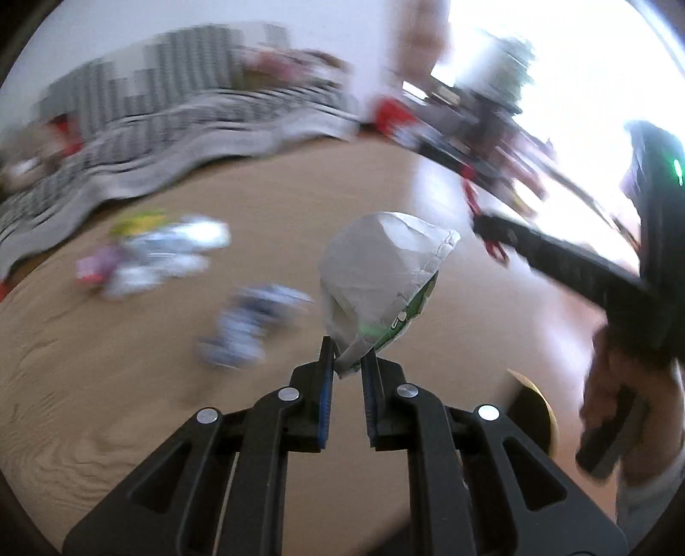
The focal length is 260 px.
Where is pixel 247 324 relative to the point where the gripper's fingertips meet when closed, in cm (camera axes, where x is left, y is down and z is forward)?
(7.8, 0.3, 7.2)

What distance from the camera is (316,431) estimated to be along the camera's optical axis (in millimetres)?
64

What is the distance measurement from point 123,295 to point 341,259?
0.279 meters

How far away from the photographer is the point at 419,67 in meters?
1.713

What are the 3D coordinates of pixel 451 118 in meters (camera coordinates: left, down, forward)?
(-1.011, -1.498, 2.001)

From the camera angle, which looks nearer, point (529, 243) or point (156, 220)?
point (529, 243)

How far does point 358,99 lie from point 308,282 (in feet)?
7.102

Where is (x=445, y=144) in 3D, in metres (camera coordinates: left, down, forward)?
(-0.558, -0.735, 1.247)

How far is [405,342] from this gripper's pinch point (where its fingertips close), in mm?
112

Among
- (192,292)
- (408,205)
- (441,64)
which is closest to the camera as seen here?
(192,292)

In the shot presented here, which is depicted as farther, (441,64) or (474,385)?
(441,64)

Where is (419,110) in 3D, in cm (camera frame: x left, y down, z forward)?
(-78.0, -173.6, 224.7)

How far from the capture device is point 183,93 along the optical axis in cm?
85.5

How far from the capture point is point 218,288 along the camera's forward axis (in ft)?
0.810

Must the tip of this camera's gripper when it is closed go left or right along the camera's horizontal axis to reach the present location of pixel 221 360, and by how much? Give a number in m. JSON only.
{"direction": "left", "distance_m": 0.091}

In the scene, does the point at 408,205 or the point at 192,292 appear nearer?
the point at 192,292

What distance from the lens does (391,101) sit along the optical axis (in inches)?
75.03

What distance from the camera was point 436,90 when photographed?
193.8 centimetres

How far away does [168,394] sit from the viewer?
16.7cm

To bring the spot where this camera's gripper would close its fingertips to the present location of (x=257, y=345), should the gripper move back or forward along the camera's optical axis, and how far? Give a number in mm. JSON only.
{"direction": "forward", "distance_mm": 80}

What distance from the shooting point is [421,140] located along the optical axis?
1.207m

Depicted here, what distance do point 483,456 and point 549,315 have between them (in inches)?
12.10

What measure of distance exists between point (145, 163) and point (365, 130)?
1947 millimetres

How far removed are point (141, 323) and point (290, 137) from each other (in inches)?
35.90

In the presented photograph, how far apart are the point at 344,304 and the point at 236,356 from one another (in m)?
0.126

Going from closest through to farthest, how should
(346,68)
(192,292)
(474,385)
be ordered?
1. (474,385)
2. (192,292)
3. (346,68)

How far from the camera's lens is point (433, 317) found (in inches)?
9.72
